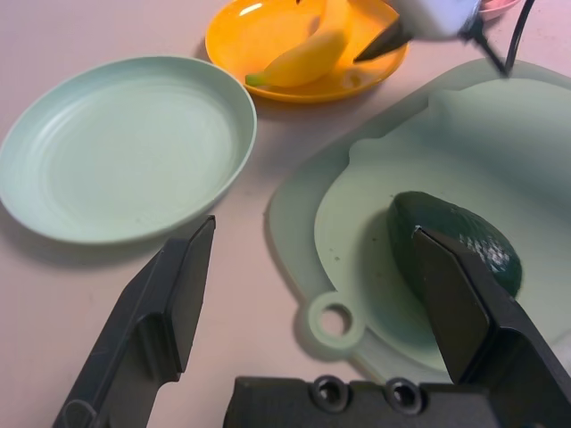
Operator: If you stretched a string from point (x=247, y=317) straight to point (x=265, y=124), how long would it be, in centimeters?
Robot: Close to 17.7 cm.
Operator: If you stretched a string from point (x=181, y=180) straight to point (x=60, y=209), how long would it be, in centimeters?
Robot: Close to 9.4 cm.
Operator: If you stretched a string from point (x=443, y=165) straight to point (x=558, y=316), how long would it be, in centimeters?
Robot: Close to 12.8 cm.
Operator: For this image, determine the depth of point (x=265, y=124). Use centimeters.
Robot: It's 32.3 cm away.
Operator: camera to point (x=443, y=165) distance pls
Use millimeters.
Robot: The camera is 280 mm from point (x=443, y=165).
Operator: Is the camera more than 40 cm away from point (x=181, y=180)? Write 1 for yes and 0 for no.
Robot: 0
